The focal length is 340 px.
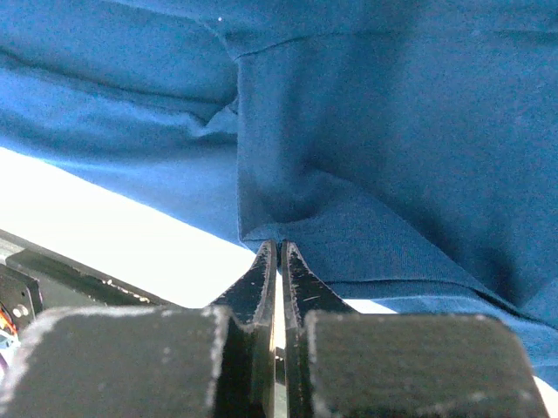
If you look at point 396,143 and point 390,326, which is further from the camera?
point 396,143

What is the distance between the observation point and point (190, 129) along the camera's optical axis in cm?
20.4

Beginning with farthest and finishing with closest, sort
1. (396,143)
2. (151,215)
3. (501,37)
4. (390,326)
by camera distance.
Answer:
1. (151,215)
2. (396,143)
3. (501,37)
4. (390,326)

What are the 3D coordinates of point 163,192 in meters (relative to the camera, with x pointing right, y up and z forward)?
(-0.076, 0.011, 0.228)

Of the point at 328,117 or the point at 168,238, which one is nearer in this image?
the point at 328,117

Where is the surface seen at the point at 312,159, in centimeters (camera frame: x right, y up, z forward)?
(1.9, 2.6, 18.6)

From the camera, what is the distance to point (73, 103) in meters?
0.230

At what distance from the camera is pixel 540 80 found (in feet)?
0.467

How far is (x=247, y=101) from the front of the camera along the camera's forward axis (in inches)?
6.80

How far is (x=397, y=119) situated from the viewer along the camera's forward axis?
169 millimetres

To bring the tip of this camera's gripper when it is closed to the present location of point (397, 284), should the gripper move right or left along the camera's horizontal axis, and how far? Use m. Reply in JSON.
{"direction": "right", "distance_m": 0.059}

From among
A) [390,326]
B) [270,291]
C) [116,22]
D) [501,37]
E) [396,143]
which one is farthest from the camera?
[116,22]

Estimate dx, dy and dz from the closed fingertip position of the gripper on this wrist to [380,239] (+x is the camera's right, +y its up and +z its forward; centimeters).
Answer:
(5.2, 0.1, 1.7)

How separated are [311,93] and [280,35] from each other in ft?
0.103

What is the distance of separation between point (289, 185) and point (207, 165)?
54mm

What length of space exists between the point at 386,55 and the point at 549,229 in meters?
0.113

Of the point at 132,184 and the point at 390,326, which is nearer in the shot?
the point at 390,326

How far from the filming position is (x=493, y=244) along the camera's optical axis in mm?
170

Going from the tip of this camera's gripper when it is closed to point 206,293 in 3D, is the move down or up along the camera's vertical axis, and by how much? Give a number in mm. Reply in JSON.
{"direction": "down", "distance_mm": 52}

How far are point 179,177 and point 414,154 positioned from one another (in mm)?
140

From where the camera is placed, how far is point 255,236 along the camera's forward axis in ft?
0.591

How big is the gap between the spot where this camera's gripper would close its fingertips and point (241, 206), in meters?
0.043

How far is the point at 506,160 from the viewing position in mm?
159

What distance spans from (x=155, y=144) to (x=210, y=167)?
1.68 inches

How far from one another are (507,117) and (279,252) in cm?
12.2

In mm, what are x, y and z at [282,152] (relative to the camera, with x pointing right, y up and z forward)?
(2, 29, 179)

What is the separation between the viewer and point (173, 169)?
0.700 feet
